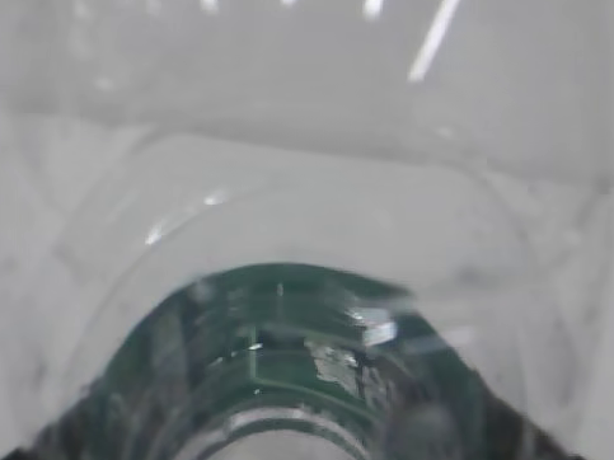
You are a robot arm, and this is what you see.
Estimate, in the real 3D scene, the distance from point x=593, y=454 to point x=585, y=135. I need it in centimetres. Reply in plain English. I'd say 24.0 cm.
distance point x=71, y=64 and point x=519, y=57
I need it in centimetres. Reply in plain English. Straight line: 28.2 cm.
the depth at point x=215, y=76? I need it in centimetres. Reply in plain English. About 40.4 cm.
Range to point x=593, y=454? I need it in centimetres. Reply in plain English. Around 25.4 cm.
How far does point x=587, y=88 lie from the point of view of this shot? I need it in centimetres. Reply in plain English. 40.4 cm.
